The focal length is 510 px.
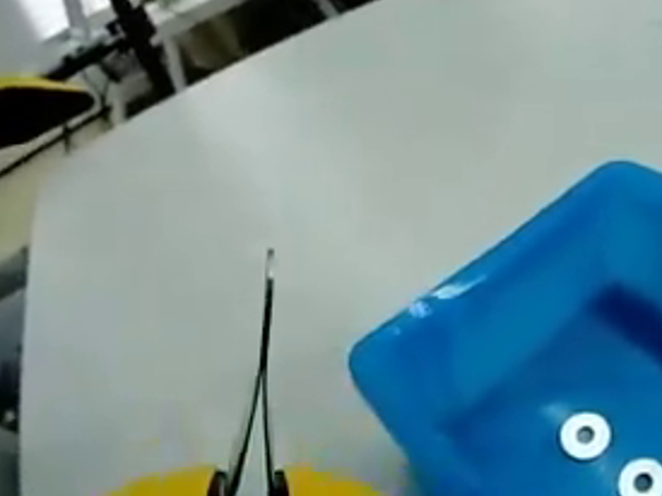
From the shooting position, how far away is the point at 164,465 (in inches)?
7.15

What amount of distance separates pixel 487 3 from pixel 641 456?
1.809 ft

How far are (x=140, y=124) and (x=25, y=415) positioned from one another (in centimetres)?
45.1

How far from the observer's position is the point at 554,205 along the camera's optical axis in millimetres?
155

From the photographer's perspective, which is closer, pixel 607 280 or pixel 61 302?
pixel 607 280

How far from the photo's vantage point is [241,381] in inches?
8.23

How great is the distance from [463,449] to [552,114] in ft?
0.765

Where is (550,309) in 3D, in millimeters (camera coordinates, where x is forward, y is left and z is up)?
(166, -77, -22)

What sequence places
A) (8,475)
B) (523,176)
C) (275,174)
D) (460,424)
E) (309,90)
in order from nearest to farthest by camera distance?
1. (460,424)
2. (8,475)
3. (523,176)
4. (275,174)
5. (309,90)

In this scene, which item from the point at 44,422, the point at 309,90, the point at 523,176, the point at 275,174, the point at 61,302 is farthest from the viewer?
the point at 309,90

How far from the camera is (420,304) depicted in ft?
0.463

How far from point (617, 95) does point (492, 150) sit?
0.108 meters

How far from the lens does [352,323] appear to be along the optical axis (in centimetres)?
21.8

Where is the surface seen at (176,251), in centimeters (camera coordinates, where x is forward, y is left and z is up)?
(31.2, 9.7, -0.3)

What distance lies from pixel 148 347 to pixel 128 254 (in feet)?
0.350

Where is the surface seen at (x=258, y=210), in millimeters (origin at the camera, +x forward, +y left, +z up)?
(321, 46, 24)

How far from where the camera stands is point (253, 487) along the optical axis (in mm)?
166

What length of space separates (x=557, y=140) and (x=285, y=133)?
0.719 feet

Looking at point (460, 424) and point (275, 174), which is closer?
point (460, 424)

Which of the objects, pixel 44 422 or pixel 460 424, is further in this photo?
pixel 44 422

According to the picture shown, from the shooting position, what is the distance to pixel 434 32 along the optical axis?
50.6 cm

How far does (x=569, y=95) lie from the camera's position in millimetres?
314

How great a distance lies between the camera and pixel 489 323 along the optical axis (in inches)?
5.96
